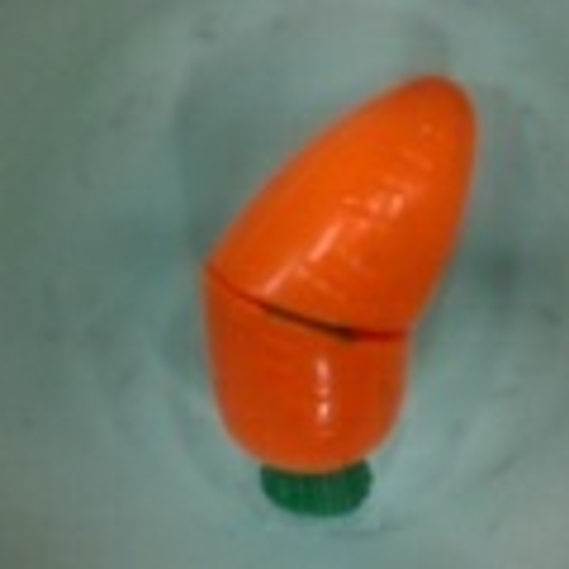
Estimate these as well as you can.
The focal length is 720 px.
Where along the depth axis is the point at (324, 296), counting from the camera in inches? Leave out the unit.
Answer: 4.2
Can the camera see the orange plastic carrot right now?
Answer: yes
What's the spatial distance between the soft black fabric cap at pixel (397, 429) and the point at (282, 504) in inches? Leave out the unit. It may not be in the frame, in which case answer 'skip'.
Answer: skip
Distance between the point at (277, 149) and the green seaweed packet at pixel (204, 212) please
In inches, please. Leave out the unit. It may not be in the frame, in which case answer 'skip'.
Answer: skip
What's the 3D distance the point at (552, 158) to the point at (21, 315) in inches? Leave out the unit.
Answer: 3.9
